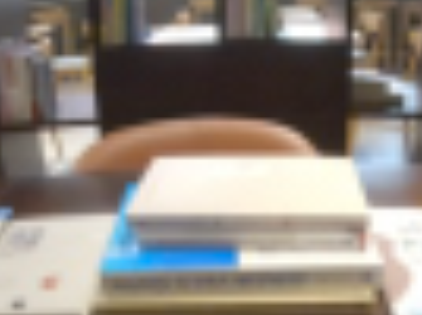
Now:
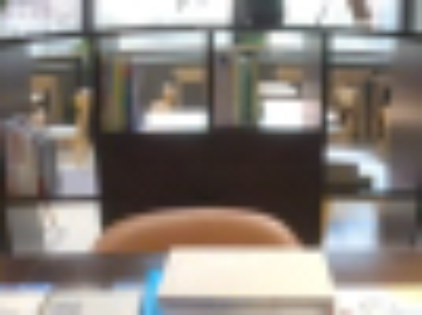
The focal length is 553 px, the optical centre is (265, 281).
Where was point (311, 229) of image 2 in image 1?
[336, 146]
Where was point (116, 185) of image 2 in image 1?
[116, 104]
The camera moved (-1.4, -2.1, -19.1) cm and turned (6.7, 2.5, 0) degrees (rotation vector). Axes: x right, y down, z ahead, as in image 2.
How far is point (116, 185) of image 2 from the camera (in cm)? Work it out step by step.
Match in image 1: (116, 104)
Lens distortion: too large to triangulate
Depth ~ 173.5 cm
